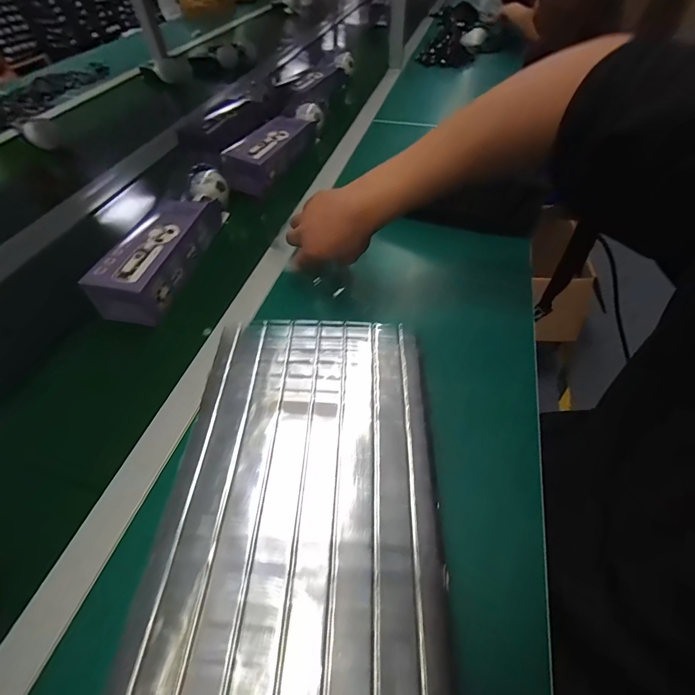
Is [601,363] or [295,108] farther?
[601,363]

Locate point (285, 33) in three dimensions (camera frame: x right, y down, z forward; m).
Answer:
(-0.290, -1.465, 1.640)

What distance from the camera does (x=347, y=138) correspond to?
1230mm

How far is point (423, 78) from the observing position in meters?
1.026

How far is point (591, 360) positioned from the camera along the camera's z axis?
1.073 m

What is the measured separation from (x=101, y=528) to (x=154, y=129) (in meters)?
1.111

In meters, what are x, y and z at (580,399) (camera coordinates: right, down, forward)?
(0.725, 0.161, 1.091)

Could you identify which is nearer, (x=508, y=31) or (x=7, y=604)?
(x=7, y=604)

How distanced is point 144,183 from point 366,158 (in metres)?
0.535

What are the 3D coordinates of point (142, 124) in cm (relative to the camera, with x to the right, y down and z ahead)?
(-59.3, -64.5, 101.4)

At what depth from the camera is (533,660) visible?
0.812 feet

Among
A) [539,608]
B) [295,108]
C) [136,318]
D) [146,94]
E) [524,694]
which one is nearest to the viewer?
[524,694]

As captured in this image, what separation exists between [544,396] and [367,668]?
44.88 inches

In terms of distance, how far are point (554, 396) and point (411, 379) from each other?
1.045m

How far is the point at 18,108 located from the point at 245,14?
1.133 meters

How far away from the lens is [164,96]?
3.297 feet

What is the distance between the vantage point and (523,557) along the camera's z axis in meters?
0.291

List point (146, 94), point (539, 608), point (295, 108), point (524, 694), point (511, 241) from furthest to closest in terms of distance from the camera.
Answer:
point (146, 94) → point (295, 108) → point (511, 241) → point (539, 608) → point (524, 694)

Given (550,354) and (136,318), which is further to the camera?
(550,354)

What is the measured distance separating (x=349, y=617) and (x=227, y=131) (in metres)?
0.775

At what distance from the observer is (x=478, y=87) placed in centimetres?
105.2

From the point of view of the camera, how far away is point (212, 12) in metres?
1.467

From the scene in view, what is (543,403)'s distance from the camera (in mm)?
1127
